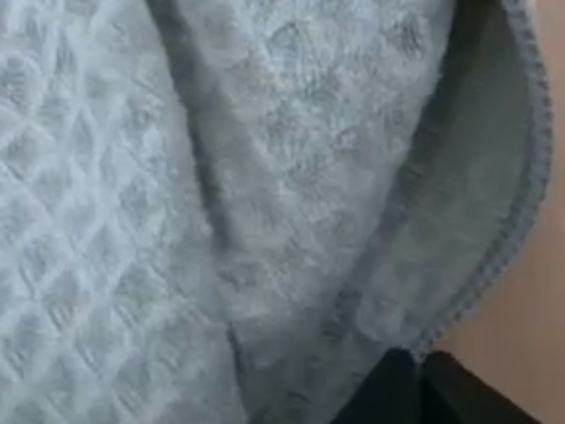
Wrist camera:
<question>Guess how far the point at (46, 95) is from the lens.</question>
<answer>4.0 in.</answer>
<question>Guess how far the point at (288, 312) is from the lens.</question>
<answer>4.0 in.</answer>
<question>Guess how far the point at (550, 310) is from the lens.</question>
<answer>3.8 in.</answer>
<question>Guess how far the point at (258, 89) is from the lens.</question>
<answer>3.8 in.</answer>
